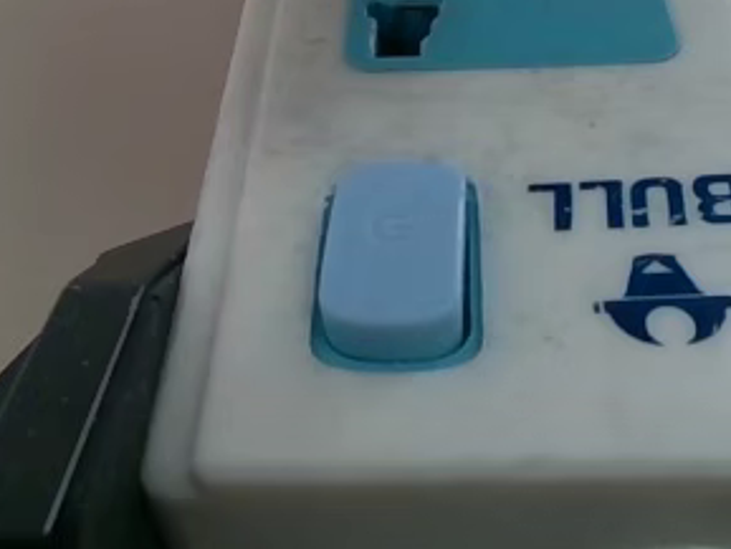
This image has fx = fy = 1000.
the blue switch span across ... 1.1 centimeters
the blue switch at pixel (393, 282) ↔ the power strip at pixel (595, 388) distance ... 1.6 centimeters
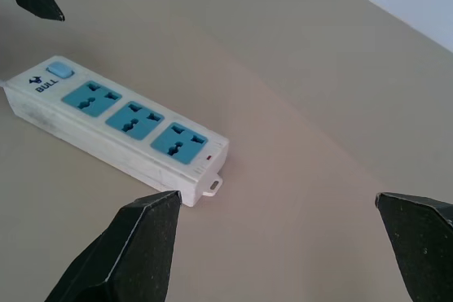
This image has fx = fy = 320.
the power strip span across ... 6.3 centimeters
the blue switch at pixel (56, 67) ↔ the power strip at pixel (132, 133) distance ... 9.4 centimeters
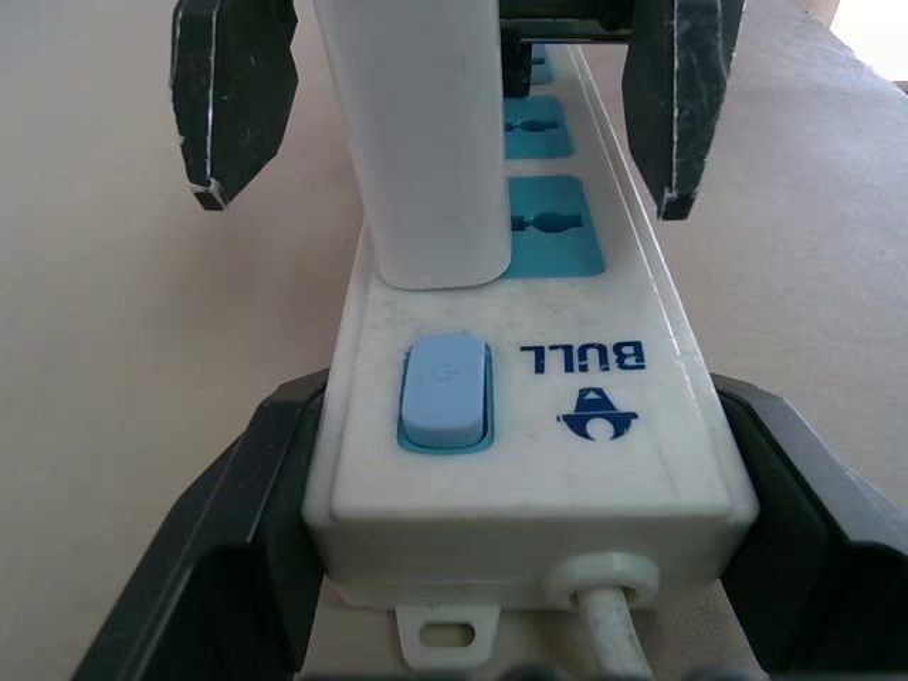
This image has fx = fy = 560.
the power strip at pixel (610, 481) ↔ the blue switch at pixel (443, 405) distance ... 2.3 centimeters
